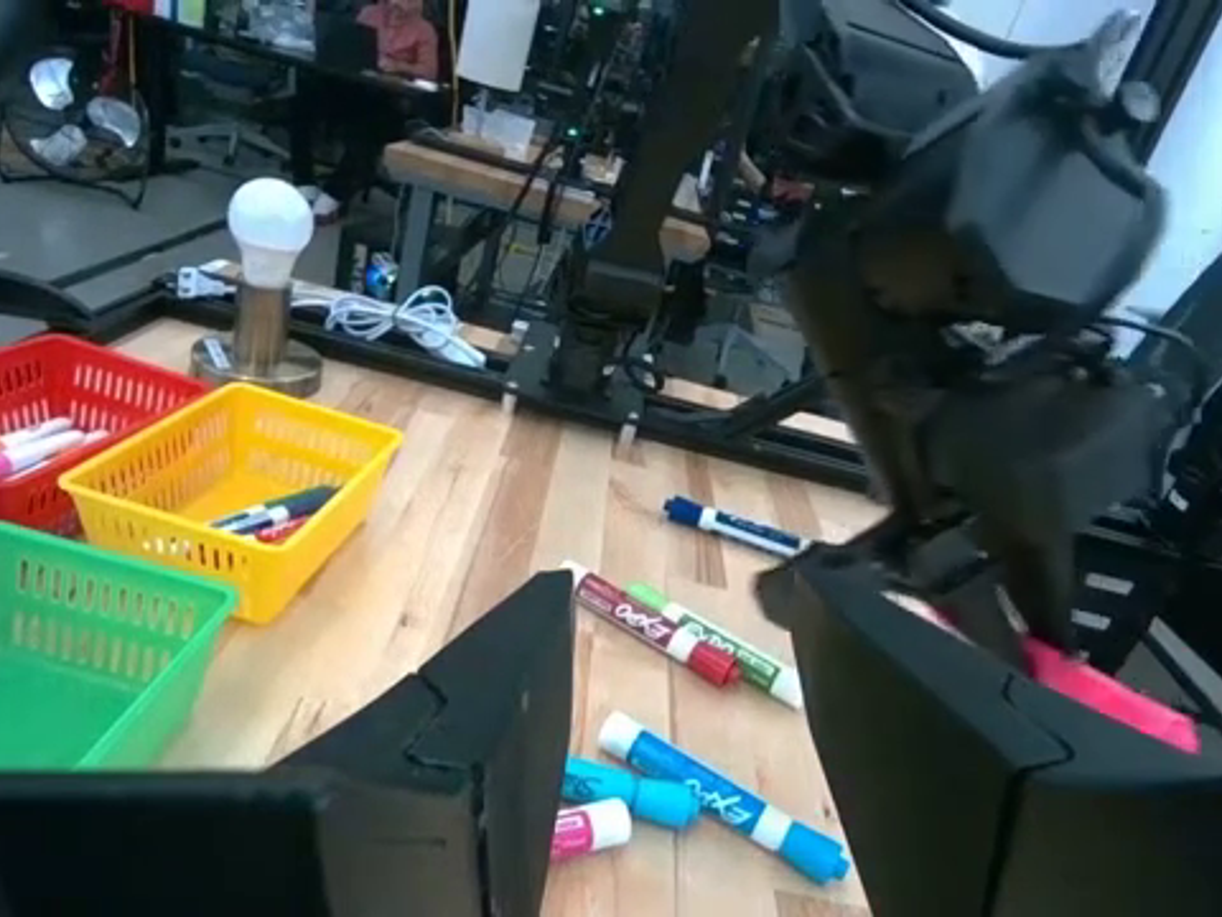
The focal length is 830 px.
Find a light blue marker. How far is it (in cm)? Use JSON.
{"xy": [630, 742], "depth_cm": 38.1}
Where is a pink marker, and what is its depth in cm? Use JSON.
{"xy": [591, 826], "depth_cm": 33.4}
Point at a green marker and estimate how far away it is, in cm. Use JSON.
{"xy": [772, 676], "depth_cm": 46.1}
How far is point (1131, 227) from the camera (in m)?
0.246
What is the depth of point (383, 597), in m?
0.450
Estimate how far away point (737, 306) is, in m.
3.651
